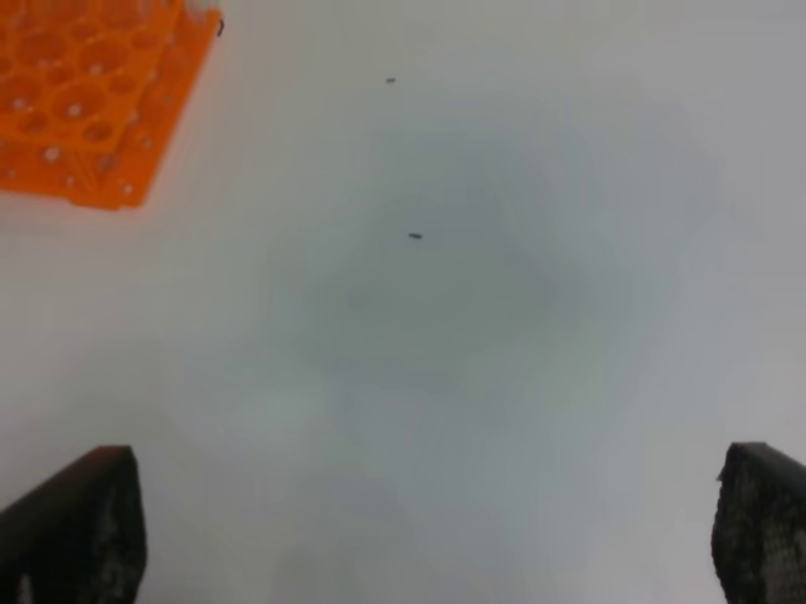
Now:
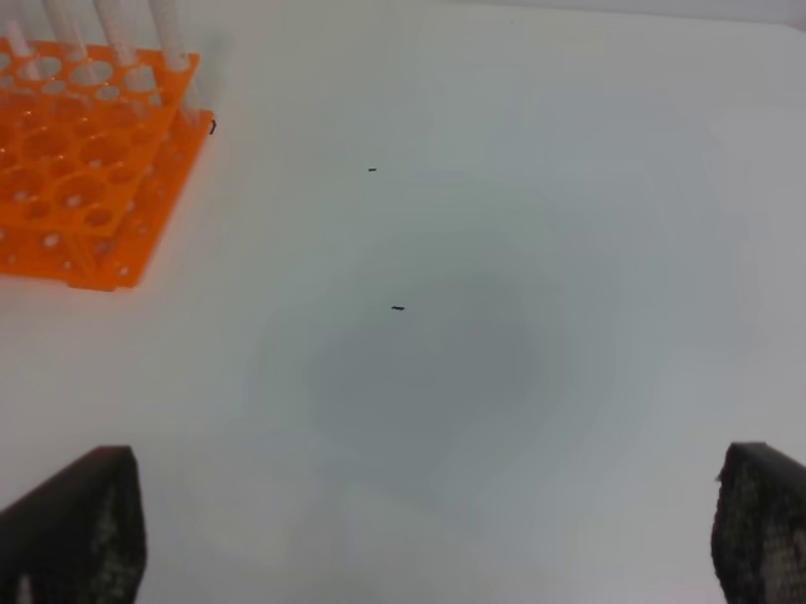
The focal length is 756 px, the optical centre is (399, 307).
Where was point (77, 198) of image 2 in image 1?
[77, 107]
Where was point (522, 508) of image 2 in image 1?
[540, 450]
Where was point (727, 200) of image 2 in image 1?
[775, 122]
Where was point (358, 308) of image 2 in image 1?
[374, 234]
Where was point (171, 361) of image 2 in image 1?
[179, 286]
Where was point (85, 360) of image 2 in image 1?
[90, 282]
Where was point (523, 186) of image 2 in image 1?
[555, 102]
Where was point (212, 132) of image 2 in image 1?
[220, 34]
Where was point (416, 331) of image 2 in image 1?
[435, 260]
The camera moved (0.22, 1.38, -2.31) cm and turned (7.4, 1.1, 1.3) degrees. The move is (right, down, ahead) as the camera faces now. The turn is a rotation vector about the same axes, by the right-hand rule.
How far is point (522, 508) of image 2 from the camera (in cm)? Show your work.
Same point in image 1: (540, 450)
Lens distortion: small
Corrected for the turn = (540, 450) rotated by (-7.4, -1.1, -1.3) degrees = (534, 550)
Shift in y = 550 - 508 = 42 px
Pixels from centre = 550 - 307 = 243 px
Depth = (focal length · move down - pixels from centre · move ahead) / shift = (756 · 1.38 - 243 · (-2.31)) / 42 = (1043.28 - (-561.33)) / 42 = 1604.61 / 42 = 38.2 cm
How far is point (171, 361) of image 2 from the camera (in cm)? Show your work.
Same point in image 1: (179, 286)
Lens distortion: small
Corrected for the turn = (179, 286) rotated by (-7.4, -1.1, -1.3) degrees = (163, 389)
Shift in y = 389 - 361 = 28 px
Pixels from centre = 389 - 307 = 82 px
Depth = (focal length · move down - pixels from centre · move ahead) / shift = (756 · 1.38 - 82 · (-2.31)) / 28 = (1043.28 - (-189.42)) / 28 = 1232.7 / 28 = 44.0 cm
